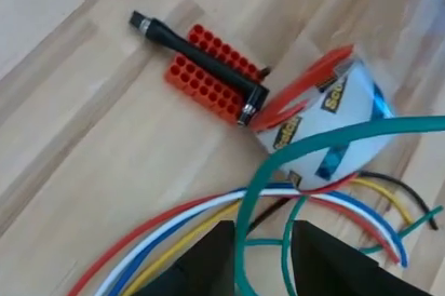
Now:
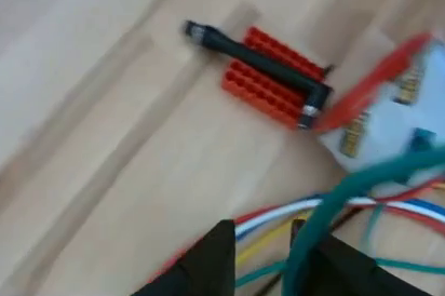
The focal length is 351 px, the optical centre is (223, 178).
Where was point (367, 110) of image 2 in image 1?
[299, 114]
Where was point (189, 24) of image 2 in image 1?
[136, 15]
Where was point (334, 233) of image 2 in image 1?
[266, 221]
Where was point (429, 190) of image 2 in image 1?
[345, 184]
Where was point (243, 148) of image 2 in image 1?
[185, 140]
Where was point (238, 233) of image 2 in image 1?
[179, 221]
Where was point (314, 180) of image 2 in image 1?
[249, 173]
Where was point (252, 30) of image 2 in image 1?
[196, 28]
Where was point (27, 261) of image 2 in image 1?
out of view
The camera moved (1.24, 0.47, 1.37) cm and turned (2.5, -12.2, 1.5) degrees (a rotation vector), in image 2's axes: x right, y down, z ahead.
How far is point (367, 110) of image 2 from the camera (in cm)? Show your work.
Match in image 1: (299, 114)
Lens distortion: small
With the camera's turn undone = (299, 114) rotated by (-2.5, 12.2, -1.5) degrees = (380, 123)
Parallax in x = 380 - 367 = 13 px
Pixels from centre = 380 - 223 = 157 px
Depth = (focal length * move right - pixels from centre * move ahead) / parallax = (351 * 1.24 - 157 * 1.37) / 13 = (435.24 - 215.09) / 13 = 220.15 / 13 = 16.9 cm
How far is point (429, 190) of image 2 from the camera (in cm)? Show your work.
Match in image 1: (345, 184)
Lens distortion: small
With the camera's turn undone = (345, 184) rotated by (-2.5, 12.2, -1.5) degrees = (438, 196)
Parallax in x = 438 - 429 = 9 px, too small to triangulate
Estimated depth ≈ 26.7 cm
